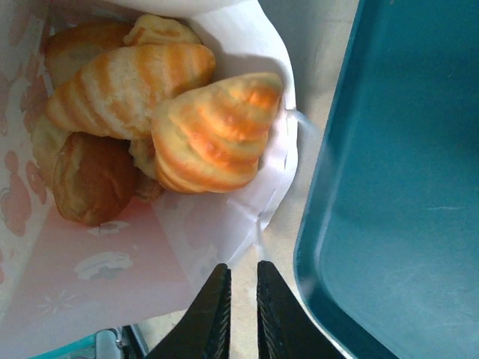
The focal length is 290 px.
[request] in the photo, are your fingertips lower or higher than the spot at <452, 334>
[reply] Higher
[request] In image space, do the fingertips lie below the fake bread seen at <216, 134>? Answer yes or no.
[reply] Yes
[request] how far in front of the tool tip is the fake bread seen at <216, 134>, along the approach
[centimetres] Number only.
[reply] 7.1
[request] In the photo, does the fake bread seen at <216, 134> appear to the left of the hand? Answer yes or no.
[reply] Yes
